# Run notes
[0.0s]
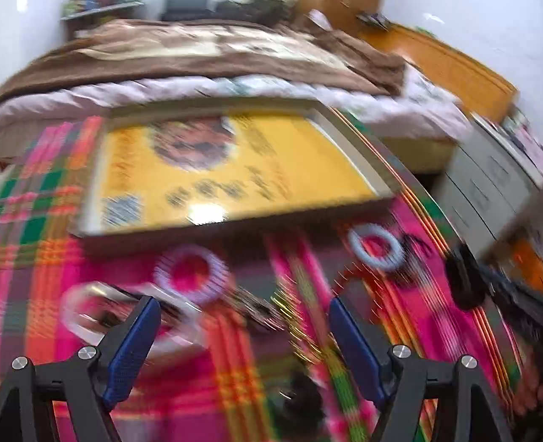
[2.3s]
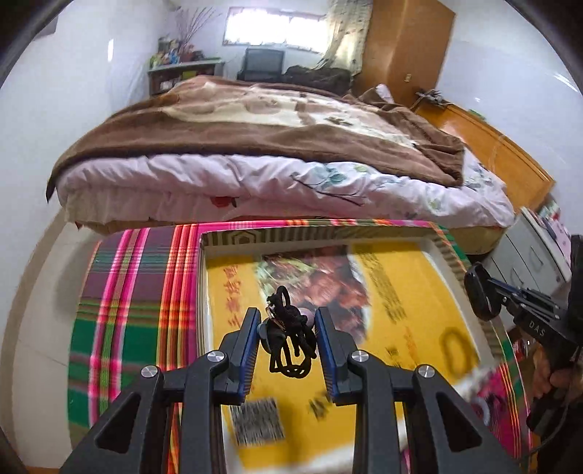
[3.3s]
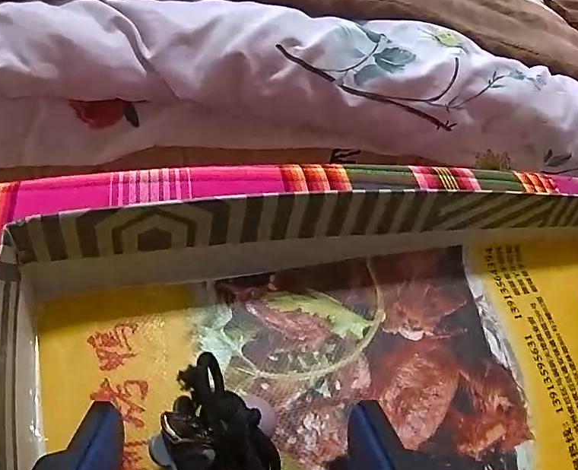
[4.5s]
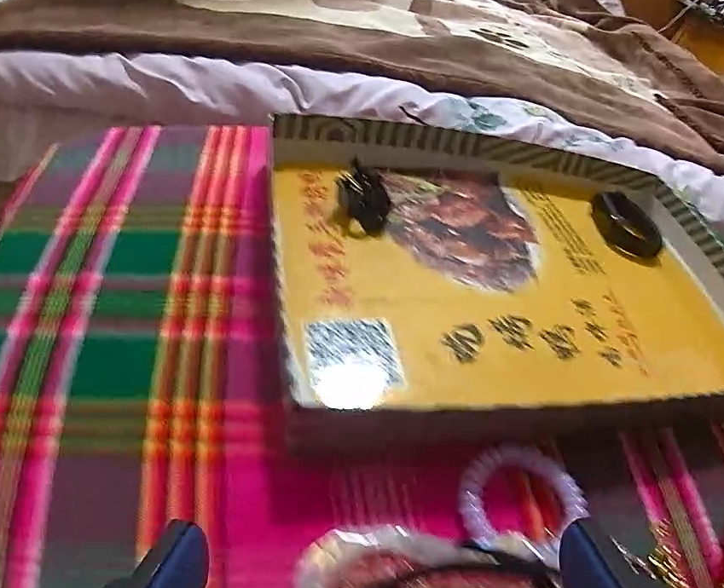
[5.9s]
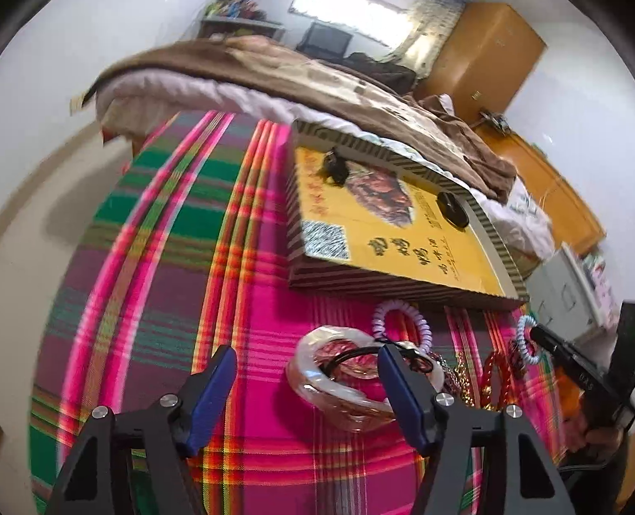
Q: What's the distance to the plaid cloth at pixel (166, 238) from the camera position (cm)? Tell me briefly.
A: 15.9 cm from the camera.
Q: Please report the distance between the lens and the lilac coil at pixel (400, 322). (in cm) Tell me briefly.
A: Somewhere near 19.1 cm.
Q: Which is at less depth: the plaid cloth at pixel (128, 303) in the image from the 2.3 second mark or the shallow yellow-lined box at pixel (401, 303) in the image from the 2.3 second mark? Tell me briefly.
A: The plaid cloth is nearer the lens.
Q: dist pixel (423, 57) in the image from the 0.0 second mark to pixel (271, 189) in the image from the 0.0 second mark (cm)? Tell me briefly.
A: Straight line: 176.5 cm.
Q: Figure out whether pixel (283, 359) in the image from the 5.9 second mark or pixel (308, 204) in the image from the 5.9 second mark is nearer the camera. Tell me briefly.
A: Pretty sure it's pixel (283, 359) in the image from the 5.9 second mark.
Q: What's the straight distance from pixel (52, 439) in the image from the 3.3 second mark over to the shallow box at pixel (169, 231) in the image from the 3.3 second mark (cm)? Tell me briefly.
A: Just about 7.2 cm.
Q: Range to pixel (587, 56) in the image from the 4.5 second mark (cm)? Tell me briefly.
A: Depth: 128.5 cm.
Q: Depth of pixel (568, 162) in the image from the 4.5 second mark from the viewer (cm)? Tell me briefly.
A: Depth: 38.4 cm.
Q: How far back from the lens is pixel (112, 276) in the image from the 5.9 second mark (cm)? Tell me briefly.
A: About 12.6 cm.
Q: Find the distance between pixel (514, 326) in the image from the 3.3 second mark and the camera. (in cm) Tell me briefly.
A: 17.4 cm from the camera.
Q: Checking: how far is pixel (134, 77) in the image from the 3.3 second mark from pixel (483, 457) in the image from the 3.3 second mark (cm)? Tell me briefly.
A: About 37.8 cm apart.
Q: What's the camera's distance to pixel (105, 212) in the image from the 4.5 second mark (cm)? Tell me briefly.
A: 27.7 cm or so.
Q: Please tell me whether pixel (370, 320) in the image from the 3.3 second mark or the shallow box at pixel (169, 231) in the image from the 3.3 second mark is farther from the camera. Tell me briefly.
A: Pixel (370, 320) in the image from the 3.3 second mark is the farther one.
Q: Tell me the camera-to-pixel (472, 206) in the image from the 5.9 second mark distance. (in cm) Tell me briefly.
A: It's about 38.3 cm away.
